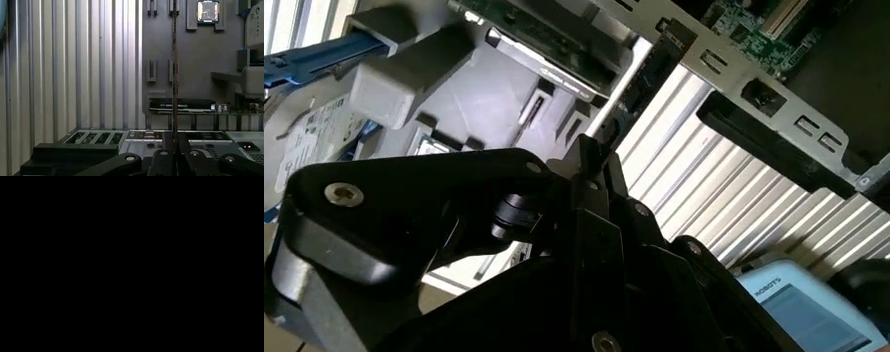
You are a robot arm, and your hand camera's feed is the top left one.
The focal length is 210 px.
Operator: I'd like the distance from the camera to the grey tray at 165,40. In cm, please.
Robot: 34.1
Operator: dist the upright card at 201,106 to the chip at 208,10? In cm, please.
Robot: 15.5
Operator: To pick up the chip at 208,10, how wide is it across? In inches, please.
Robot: 1.3
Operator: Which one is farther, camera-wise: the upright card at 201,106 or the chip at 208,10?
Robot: chip
